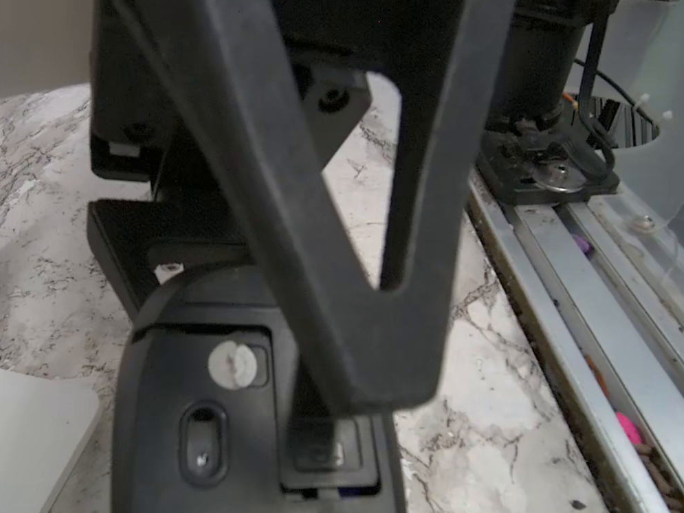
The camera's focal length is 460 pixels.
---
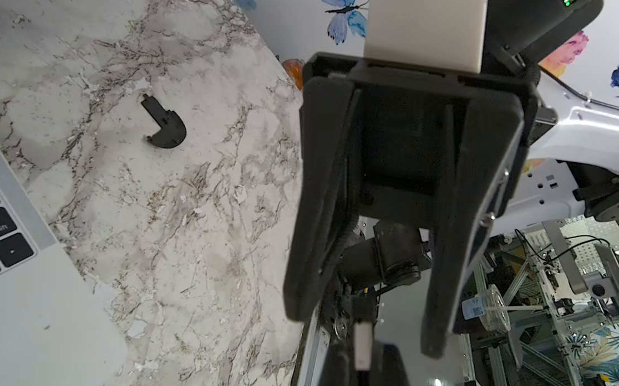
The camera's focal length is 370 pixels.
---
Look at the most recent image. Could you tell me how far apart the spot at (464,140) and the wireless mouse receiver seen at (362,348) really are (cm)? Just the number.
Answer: 6.7
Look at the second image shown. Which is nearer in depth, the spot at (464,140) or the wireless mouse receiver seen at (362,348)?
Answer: wireless mouse receiver seen at (362,348)
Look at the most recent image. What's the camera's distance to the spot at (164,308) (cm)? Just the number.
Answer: 35.0
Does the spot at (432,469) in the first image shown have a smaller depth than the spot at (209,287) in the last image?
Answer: Yes.
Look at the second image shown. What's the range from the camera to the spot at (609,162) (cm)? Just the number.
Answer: 31.9
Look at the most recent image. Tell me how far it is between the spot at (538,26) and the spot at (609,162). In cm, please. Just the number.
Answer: 24.2
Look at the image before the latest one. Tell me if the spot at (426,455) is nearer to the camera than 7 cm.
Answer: No.
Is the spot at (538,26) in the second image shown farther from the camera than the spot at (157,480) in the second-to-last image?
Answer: Yes.
